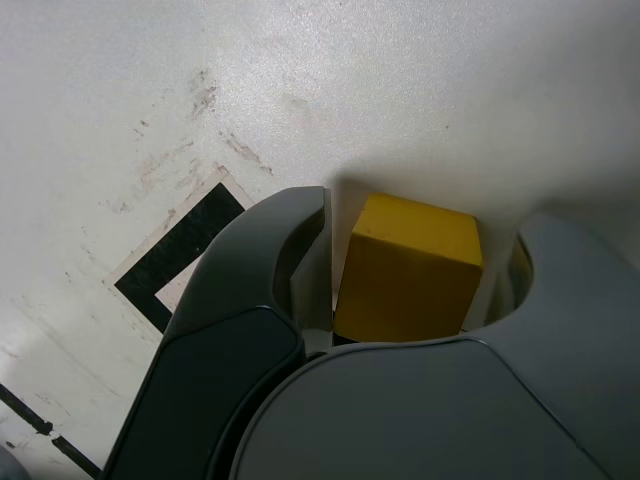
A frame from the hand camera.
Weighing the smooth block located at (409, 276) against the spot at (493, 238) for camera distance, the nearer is the smooth block located at (409, 276).
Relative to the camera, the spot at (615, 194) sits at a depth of 12.7 centimeters.
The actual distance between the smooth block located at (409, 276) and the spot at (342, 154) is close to 5.6 centimeters.
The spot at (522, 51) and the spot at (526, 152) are 3.1 centimeters apart.
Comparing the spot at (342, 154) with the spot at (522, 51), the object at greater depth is the spot at (342, 154).
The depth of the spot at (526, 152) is 12.9 centimeters.
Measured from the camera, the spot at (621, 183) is 12.5 centimeters away.
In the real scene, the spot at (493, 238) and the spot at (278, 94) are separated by 9.6 centimeters, point to point.
